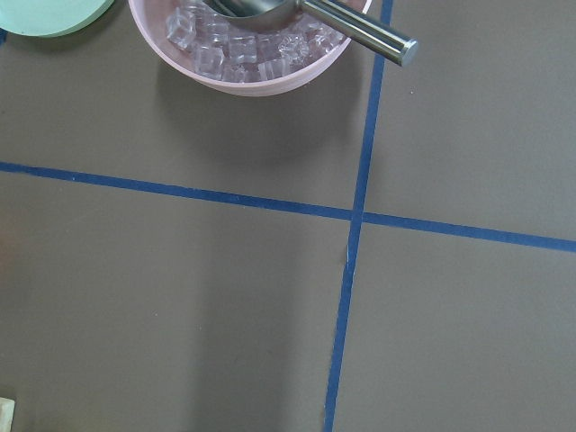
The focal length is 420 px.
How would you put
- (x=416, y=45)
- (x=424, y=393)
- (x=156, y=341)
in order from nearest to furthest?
(x=416, y=45) < (x=424, y=393) < (x=156, y=341)

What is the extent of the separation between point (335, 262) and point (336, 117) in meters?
0.141

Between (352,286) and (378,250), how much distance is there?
4.2 centimetres

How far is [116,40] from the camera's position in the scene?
0.435 metres

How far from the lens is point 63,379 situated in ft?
1.348

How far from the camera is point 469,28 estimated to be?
402 millimetres

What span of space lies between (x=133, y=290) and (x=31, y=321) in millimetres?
111

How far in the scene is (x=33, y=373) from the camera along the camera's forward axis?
414mm

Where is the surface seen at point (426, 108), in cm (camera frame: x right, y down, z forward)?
(13.2, -10.2, 40.0)

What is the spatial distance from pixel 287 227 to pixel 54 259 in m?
0.240

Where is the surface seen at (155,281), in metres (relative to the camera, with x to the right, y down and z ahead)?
(-0.132, 0.066, 0.411)

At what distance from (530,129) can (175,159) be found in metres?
0.343

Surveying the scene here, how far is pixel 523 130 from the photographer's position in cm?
39.0

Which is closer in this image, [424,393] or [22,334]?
[424,393]

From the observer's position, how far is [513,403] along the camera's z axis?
373 millimetres

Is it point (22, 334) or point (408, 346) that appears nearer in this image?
point (408, 346)

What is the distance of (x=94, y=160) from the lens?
0.426 meters

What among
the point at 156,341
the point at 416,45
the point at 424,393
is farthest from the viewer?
the point at 156,341

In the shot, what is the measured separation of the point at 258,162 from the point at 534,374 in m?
0.320

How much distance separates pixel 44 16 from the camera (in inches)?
17.22

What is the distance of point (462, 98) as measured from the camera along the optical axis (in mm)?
398

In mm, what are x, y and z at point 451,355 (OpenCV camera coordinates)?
(148, 129, 380)
